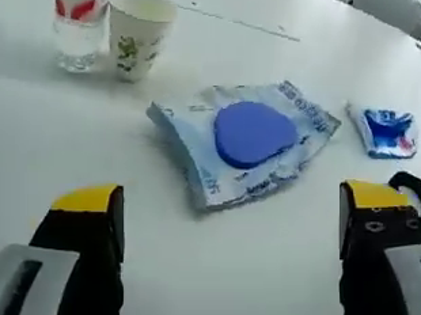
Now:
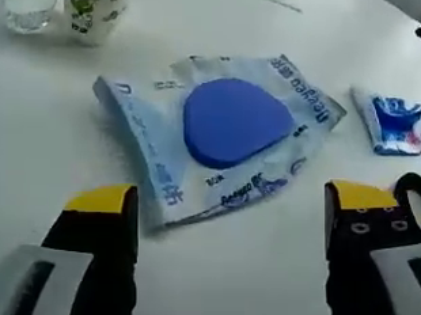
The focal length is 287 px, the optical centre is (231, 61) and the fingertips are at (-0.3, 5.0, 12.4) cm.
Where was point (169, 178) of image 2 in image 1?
[209, 174]
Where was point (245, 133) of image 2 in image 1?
[261, 142]
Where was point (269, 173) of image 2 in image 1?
[282, 171]
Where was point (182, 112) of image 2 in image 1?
[213, 128]
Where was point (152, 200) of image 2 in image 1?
[200, 189]
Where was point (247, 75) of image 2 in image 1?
[259, 98]
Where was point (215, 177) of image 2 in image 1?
[241, 174]
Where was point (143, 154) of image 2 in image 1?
[190, 157]
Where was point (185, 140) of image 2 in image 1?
[217, 148]
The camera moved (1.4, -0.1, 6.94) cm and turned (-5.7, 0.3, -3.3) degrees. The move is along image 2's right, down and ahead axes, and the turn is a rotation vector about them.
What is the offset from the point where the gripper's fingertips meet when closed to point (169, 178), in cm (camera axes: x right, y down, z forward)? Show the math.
Match in image 1: (209, 174)
Lens distortion: large, but it mostly cancels out here
With the camera's turn undone = (209, 174) rotated by (5.7, -0.3, 3.3) degrees = (203, 141)
Parallax in y = 141 − 178 = -37 px
Pixels from centre = 141 − 61 = 80 px
Depth = (focal length × move down − pixels from centre × move ahead) / parallax = (287 × (-0.1) − 80 × 6.94) / (-37) = (-28.7 − 555.2) / (-37) = -583.9 / (-37) = 15.8 cm
Right of the camera ≈ -3.7 cm
Down from the camera ≈ 7.0 cm
Offset = (right, down, depth) − fingertips = (-3.7, 7.0, 15.8) − (-0.3, 5.0, 12.4) = (-3.4, 2.0, 3.4) cm
Would the fingertips close on that exact spot? no
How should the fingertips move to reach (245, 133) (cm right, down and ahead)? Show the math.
Match in image 1: (261, 142)
Lens distortion: too large to triangulate
Depth by eye ≈ 21.9 cm
Right of the camera ≈ 1.0 cm
Down from the camera ≈ 5.7 cm
Offset = (right, down, depth) − fingertips = (1.0, 5.7, 21.9) − (-0.3, 5.0, 12.4) = (1.3, 0.7, 9.5) cm
Would the fingertips close on that exact spot? no
